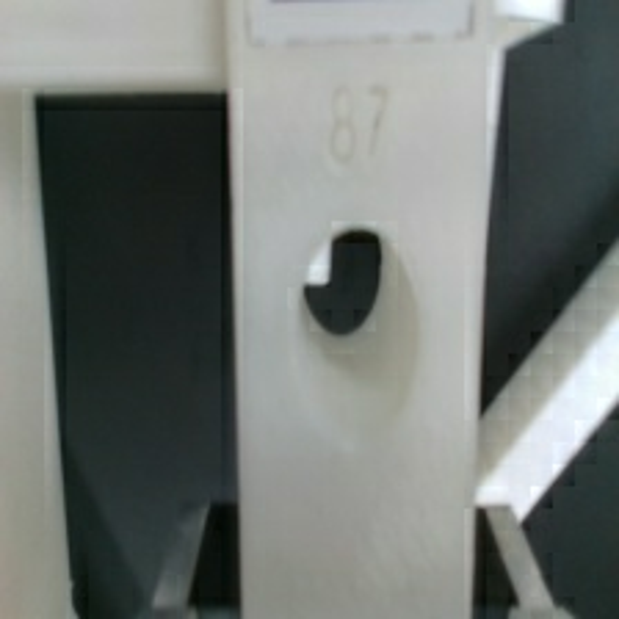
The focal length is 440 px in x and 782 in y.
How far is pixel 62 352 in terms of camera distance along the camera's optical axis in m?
0.225

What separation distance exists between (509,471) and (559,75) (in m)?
0.110

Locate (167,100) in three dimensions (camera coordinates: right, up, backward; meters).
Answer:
(-0.071, 0.055, -0.212)

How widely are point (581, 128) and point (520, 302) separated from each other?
5.5 centimetres

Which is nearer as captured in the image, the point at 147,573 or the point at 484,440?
the point at 484,440

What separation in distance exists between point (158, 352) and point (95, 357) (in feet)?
0.106

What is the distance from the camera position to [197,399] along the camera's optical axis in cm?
22.8

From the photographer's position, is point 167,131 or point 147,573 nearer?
point 167,131

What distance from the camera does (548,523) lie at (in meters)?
0.235

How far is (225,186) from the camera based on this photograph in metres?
0.217

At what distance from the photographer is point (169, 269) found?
0.724ft

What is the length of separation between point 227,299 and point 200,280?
0.049 ft

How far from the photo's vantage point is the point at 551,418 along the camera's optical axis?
200 millimetres

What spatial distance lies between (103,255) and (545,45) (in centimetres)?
22.4

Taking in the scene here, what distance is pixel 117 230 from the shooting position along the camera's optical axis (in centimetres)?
21.8

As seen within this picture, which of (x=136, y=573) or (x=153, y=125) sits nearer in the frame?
(x=153, y=125)

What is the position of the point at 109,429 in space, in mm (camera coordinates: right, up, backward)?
(-107, -37, -229)

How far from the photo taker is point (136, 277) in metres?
0.221

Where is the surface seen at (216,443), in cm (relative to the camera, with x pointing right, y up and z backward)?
(-5.1, -4.1, -23.1)

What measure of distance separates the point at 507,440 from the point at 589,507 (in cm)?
6.9

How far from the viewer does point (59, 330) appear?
22.3 centimetres
